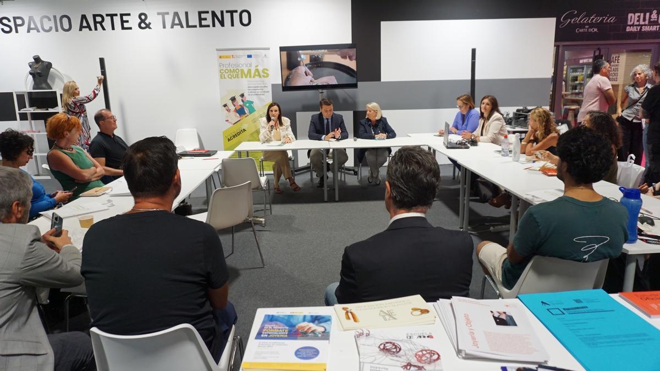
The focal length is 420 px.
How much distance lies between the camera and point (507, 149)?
4191mm

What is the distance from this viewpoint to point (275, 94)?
6.93 metres

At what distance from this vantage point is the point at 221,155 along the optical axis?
4812 millimetres

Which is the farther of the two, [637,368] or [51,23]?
[51,23]

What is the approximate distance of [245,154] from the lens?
639 cm

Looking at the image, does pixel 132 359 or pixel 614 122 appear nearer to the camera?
pixel 132 359

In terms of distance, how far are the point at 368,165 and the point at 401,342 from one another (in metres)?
5.77

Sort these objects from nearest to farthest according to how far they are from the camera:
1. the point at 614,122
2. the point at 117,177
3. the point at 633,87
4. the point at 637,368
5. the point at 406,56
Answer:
the point at 637,368 → the point at 614,122 → the point at 117,177 → the point at 633,87 → the point at 406,56

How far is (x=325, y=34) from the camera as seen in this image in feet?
22.1

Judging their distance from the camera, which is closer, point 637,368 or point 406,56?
point 637,368

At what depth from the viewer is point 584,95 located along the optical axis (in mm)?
6527

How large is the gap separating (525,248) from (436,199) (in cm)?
346

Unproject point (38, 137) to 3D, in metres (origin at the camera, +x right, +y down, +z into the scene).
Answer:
(-4.63, -0.76, 6.76)

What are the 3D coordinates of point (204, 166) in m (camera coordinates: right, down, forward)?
(-1.23, -0.18, 4.17)

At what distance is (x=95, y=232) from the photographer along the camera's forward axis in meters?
1.38

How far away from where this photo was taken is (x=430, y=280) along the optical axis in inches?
54.4

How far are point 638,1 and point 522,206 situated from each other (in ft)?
19.9

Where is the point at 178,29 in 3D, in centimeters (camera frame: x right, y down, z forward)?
(-236, -244, 662)

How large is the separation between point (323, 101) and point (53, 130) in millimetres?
3510

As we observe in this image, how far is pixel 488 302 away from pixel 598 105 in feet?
20.7

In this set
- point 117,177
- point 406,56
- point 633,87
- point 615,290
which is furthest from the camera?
point 406,56

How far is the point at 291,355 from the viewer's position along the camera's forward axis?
1119 millimetres

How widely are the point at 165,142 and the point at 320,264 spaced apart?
2.07 meters
